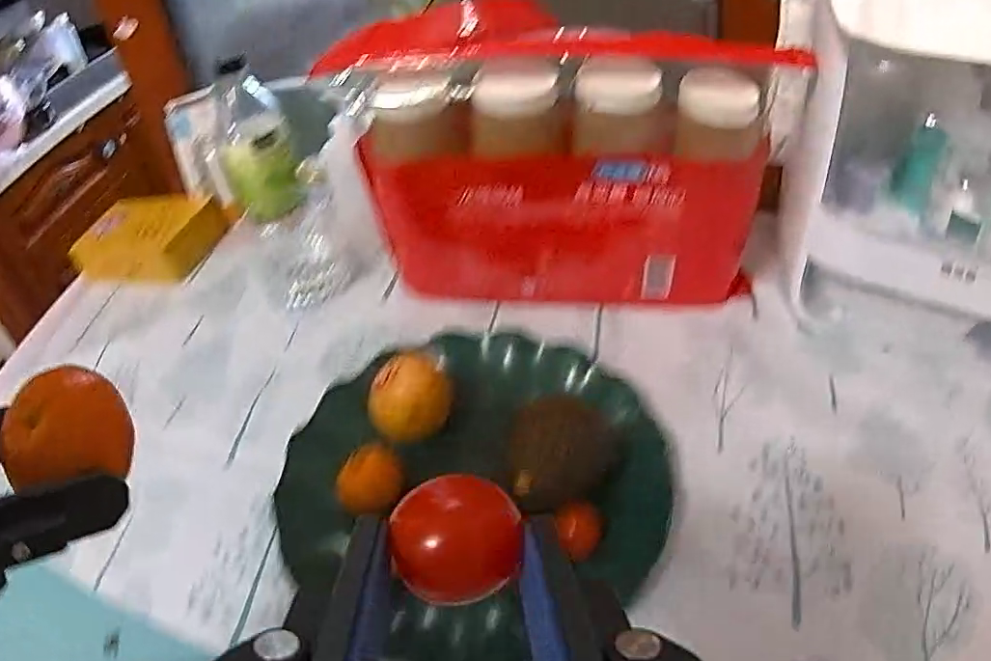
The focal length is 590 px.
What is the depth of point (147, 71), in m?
0.586
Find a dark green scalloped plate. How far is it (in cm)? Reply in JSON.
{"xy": [502, 370], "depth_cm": 41.1}
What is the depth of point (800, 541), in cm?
30.5
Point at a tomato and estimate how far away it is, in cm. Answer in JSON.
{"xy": [454, 539], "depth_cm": 11.2}
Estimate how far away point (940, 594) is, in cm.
25.5
